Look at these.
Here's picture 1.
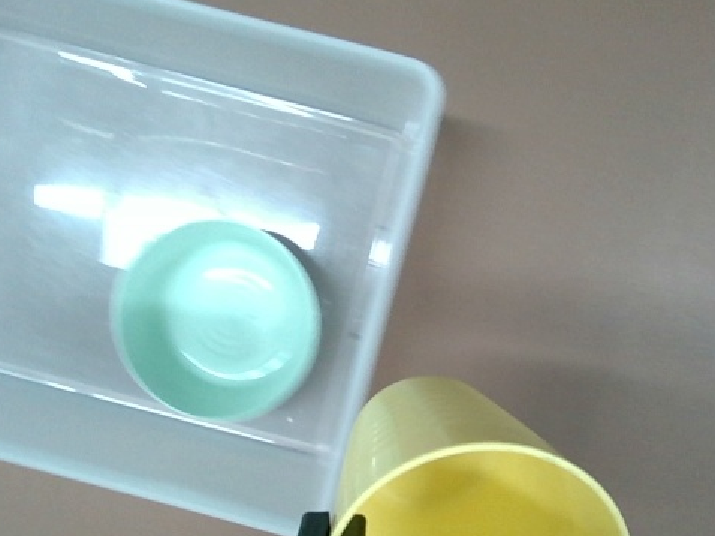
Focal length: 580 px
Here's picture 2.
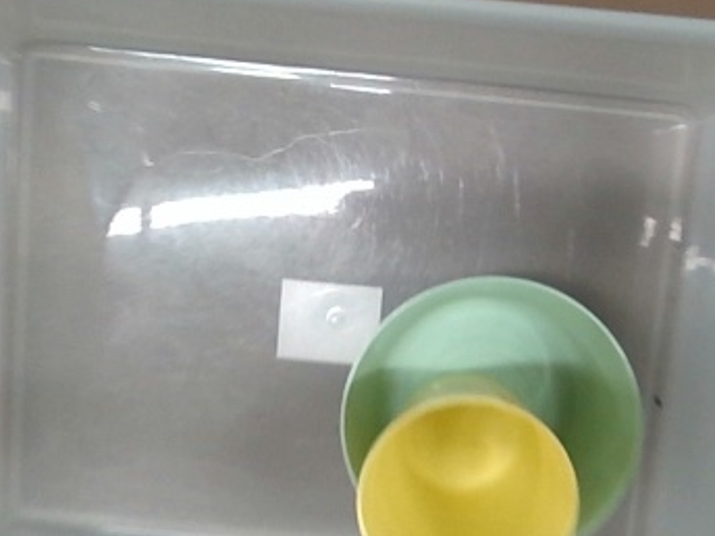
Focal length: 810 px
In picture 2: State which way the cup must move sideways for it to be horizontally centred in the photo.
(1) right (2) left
2
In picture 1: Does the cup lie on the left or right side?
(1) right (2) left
2
